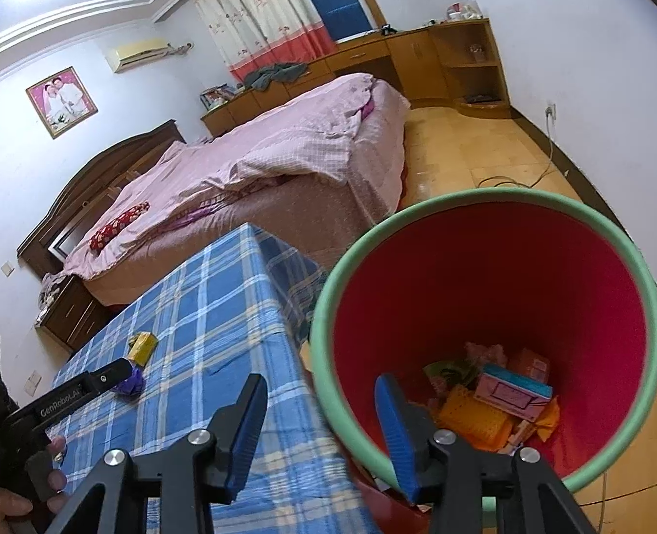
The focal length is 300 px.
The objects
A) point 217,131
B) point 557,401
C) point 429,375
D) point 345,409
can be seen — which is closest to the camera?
point 345,409

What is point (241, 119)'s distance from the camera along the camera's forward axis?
307.8cm

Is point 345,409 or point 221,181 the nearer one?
point 345,409

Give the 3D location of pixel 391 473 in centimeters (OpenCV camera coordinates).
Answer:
(3.3, 10.1, 12.1)

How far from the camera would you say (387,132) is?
1.204 metres

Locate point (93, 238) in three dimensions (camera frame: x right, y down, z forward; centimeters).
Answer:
(-143.1, -23.2, 141.8)

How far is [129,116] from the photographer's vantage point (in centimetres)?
223.5

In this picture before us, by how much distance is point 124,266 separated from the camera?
3.967 feet

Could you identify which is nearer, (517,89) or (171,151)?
(517,89)

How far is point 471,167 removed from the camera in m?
1.406

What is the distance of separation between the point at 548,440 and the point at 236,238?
48.7cm

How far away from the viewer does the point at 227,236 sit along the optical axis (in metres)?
0.450

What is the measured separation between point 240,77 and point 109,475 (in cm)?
385.5

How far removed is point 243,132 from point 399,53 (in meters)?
1.669

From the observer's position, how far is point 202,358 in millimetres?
257

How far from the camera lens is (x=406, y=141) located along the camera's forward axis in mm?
1950

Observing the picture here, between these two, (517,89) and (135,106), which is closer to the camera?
(517,89)

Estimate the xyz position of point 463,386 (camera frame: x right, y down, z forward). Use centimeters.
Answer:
(16.7, 14.1, 31.9)

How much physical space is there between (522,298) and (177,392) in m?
0.364

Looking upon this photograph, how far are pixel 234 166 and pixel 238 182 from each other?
0.184ft

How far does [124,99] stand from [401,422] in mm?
3434

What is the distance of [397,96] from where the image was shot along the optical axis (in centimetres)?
190.2

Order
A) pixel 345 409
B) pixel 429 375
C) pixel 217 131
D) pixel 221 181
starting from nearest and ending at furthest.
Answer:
pixel 345 409 → pixel 429 375 → pixel 221 181 → pixel 217 131
